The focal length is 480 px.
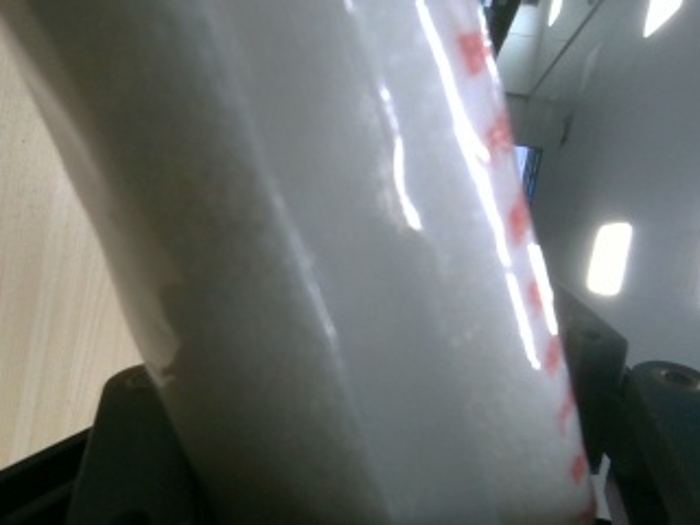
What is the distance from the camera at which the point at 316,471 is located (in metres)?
0.054

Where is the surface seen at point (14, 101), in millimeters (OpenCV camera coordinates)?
(-136, -65, 188)

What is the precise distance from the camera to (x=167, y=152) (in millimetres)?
45

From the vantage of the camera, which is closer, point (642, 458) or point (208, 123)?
point (208, 123)

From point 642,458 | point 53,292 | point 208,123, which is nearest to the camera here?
point 208,123

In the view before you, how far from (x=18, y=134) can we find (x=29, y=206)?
1.29 inches

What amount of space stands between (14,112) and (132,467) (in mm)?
192

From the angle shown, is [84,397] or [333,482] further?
[84,397]

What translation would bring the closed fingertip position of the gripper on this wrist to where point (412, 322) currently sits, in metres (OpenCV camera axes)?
(0.001, 0.000, -0.060)

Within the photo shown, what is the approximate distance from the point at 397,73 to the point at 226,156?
19 millimetres

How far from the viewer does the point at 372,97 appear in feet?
0.153

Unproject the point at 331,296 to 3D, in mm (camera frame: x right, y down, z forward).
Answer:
(-2, 4, 50)

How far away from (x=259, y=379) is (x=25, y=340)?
0.228 meters

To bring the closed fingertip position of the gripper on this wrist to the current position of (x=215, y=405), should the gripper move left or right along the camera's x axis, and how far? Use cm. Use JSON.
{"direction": "left", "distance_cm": 2.1}

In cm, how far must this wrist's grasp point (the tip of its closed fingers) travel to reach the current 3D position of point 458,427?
5.8

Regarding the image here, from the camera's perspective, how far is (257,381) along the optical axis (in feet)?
0.169

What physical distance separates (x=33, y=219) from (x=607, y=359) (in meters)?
0.233

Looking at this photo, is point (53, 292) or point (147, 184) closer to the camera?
point (147, 184)

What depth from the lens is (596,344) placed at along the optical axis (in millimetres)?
76

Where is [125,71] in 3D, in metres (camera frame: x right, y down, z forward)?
(-0.021, -0.018, 0.043)

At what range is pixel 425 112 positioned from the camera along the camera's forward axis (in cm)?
4.9

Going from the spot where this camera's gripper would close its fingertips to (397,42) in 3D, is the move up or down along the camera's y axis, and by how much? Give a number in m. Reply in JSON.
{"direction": "up", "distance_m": 0.028}

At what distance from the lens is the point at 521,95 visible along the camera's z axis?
11.241ft

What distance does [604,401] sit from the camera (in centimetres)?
7.4

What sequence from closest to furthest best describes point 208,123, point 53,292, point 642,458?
point 208,123, point 642,458, point 53,292

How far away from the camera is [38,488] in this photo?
67 mm

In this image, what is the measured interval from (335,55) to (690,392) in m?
0.066
